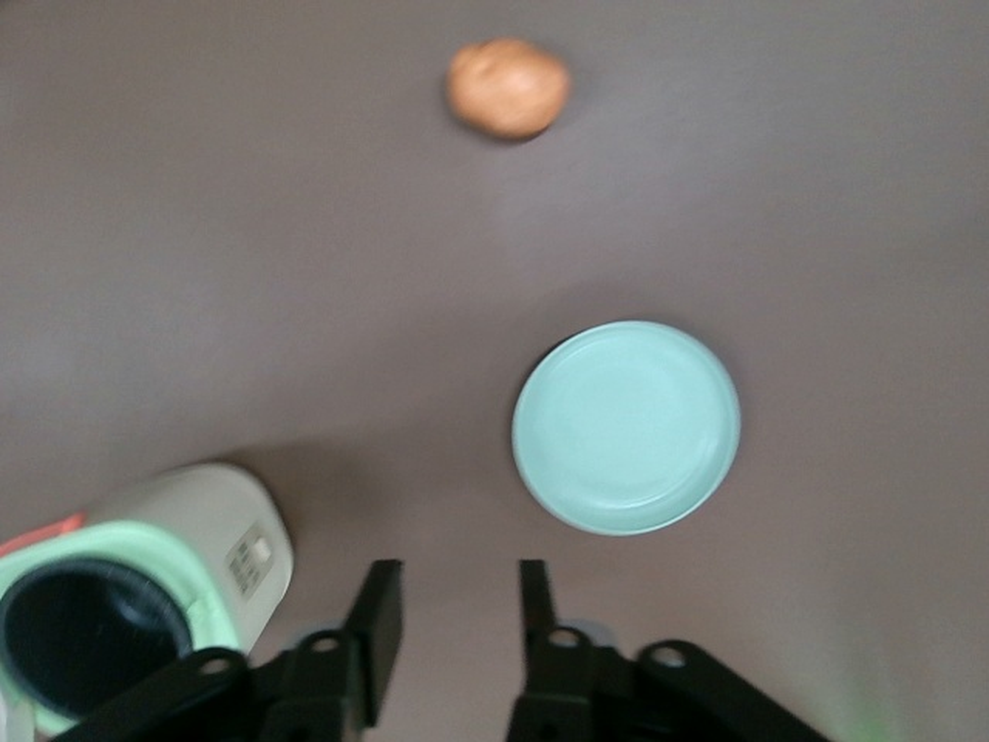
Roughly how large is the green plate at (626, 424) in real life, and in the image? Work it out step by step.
Real size ≈ 20.2 cm
Opposite edges: (513, 428), (739, 428)
Apparent size = 739 - 513 = 226 px
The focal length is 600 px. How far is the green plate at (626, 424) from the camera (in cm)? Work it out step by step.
Depth = focal length · real size / apparent size = 600 · 20.2 / 226 = 53.6 cm
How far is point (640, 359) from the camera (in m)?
0.535
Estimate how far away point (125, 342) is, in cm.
55.3
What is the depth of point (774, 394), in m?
0.547
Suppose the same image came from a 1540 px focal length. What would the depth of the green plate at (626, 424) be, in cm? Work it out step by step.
Depth = focal length · real size / apparent size = 1540 · 20.2 / 226 = 137.6 cm
